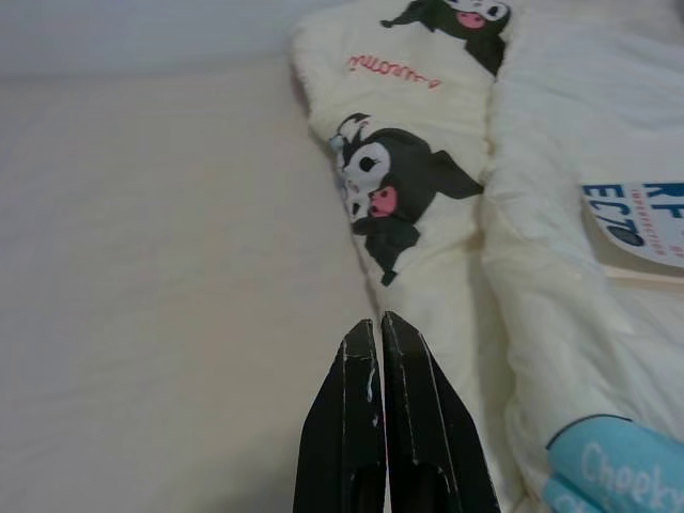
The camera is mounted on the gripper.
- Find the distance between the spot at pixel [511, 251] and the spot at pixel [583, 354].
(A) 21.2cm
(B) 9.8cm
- B
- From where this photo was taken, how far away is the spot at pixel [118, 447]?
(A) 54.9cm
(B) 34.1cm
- B
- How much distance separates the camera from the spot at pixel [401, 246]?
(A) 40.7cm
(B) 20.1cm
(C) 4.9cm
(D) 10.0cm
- A
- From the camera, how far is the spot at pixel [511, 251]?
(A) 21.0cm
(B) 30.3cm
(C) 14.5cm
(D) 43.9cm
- B
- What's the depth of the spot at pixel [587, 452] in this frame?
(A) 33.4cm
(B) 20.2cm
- B
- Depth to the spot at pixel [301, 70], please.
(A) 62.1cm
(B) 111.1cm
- A
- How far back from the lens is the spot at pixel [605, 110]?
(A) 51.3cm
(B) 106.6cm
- A
